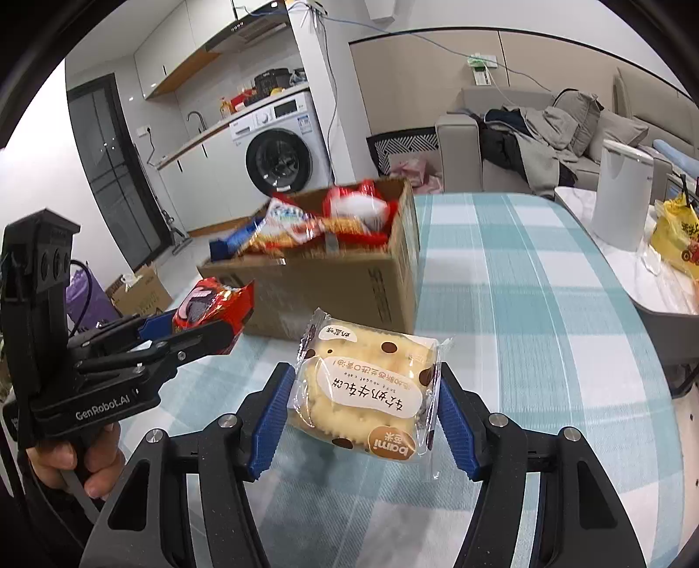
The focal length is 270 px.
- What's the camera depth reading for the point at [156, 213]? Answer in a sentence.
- The camera is separated from the point at [156, 213] by 2.07 m.
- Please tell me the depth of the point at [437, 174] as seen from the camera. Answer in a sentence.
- Measured from the camera, the point at [437, 174] is 1.79 m away.
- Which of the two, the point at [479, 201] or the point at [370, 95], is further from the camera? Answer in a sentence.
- Between the point at [479, 201] and the point at [370, 95], the object deeper in the scene is the point at [370, 95].
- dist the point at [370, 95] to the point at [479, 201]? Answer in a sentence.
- A straight line from the point at [370, 95] to the point at [479, 201] would be 1.83 m long.
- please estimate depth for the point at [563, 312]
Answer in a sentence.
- Relative to the camera, the point at [563, 312] sits at a depth of 0.23 m.
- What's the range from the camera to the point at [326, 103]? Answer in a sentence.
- As far as I can tell, the point at [326, 103] is 1.30 m from the camera.
